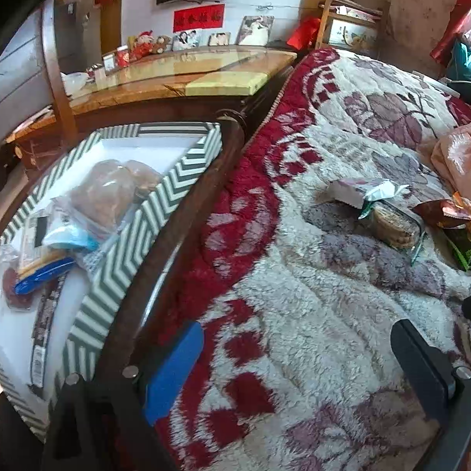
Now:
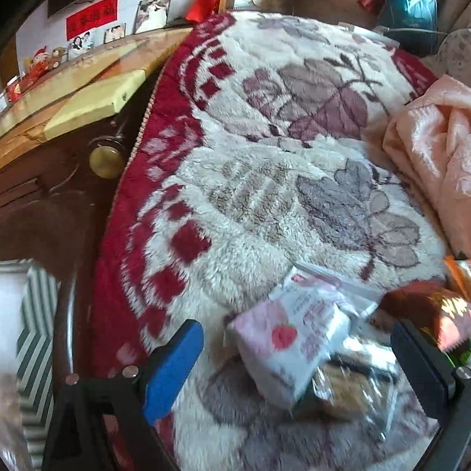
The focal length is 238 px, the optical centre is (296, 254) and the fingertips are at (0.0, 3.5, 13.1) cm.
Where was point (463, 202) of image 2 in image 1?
out of view
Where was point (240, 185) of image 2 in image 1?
[340, 145]
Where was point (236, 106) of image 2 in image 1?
[338, 111]
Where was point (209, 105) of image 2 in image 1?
[321, 107]
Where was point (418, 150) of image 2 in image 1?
[451, 158]
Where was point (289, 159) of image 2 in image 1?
[368, 142]
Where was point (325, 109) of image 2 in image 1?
[394, 127]
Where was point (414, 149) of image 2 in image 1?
[449, 157]
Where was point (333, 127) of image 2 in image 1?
[398, 139]
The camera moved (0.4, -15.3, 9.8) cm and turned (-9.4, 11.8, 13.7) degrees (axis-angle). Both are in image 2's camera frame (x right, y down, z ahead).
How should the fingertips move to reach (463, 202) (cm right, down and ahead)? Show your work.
Same point in image 1: out of view, so can't triangulate
Estimated depth ≈ 21.1 cm
Right of the camera ≈ 18.5 cm
Down from the camera ≈ -5.8 cm
From the fingertips = (right, down, depth) - fingertips = (18.5, -5.8, 21.1) - (0.0, 3.5, 13.1) = (18.5, -9.3, 8.0) cm
Between the fingers? no
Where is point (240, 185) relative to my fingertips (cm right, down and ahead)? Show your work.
Same point in image 1: (340, 145)
Lens distortion: too large to triangulate
Estimated depth ≈ 19.1 cm
Right of the camera ≈ -4.7 cm
Down from the camera ≈ -5.9 cm
From the fingertips = (right, down, depth) - fingertips = (-4.7, -5.9, 19.1) - (0.0, 3.5, 13.1) = (-4.7, -9.4, 6.0) cm
Between the fingers? no
